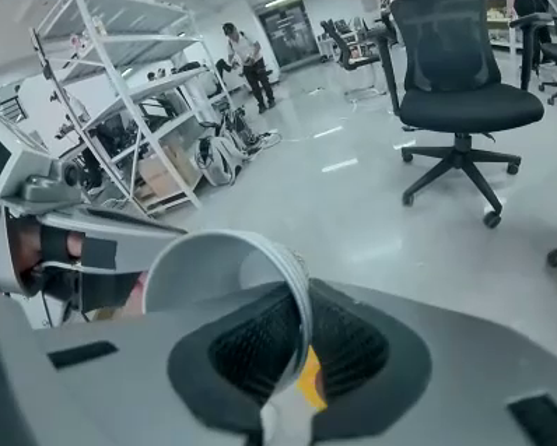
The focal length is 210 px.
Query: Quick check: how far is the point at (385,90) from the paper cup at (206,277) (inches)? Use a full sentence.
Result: The direct distance between the point at (385,90) and the paper cup at (206,277) works out to 109.4 in.
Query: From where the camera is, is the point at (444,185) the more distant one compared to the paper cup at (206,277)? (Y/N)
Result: Y
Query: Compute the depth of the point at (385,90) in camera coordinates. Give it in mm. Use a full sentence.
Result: Looking through the camera, the point at (385,90) is about 1985 mm away.
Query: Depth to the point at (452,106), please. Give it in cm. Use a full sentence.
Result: The distance from the camera to the point at (452,106) is 48.0 cm.
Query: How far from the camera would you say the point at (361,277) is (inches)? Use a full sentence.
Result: In camera coordinates, the point at (361,277) has a depth of 30.8 in.
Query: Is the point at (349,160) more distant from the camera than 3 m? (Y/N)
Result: N
